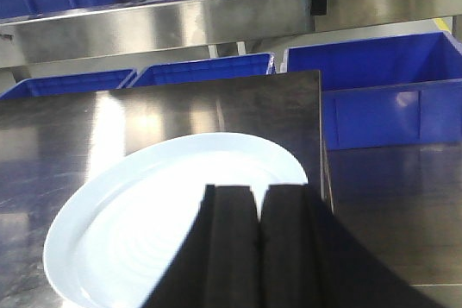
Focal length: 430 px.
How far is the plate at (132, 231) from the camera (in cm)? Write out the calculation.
Physical span ≈ 18.2 cm
Opposite edges: (56, 291), (256, 136)
Apparent span = √((256 − 56)² + (291 − 136)²) = 253 px
Distance from the camera = focal length × physical span / apparent span = 430 × 18.2 / 253 = 30.9 cm
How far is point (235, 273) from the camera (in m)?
0.082
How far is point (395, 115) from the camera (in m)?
1.049
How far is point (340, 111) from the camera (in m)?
1.061
